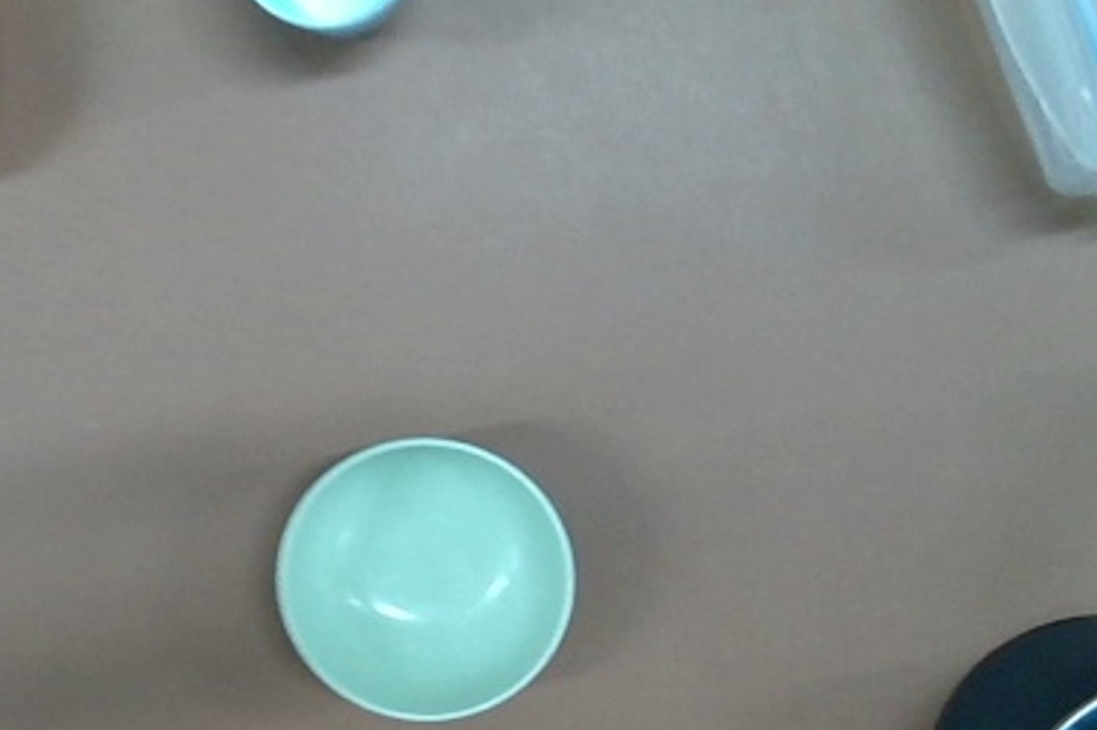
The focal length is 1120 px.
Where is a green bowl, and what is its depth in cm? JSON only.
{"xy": [426, 577], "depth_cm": 56.2}
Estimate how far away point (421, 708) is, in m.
0.539
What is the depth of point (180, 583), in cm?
57.4
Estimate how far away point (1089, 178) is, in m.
0.482
